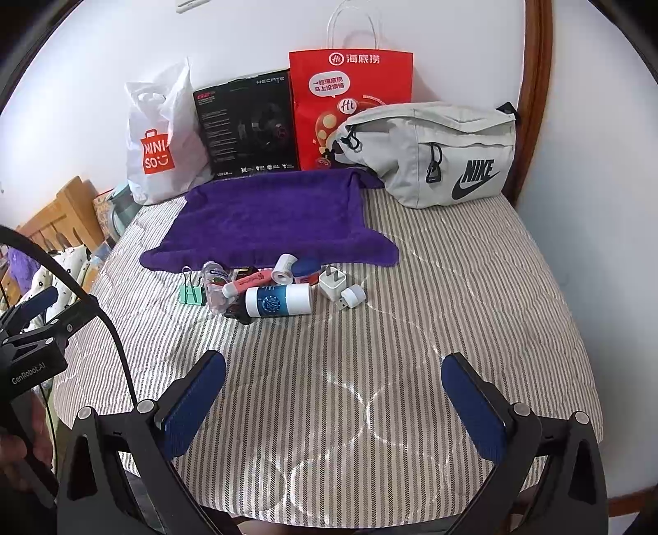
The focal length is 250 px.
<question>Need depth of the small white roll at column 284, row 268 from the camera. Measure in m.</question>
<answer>0.31</answer>
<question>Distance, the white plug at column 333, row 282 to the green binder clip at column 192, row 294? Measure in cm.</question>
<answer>20</answer>
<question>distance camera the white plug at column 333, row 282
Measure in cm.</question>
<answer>30</answer>
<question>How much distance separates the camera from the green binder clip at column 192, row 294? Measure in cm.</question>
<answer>31</answer>
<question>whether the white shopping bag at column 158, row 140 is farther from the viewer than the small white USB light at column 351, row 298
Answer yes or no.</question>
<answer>Yes.</answer>
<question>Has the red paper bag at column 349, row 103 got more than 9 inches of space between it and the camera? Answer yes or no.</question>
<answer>Yes.</answer>
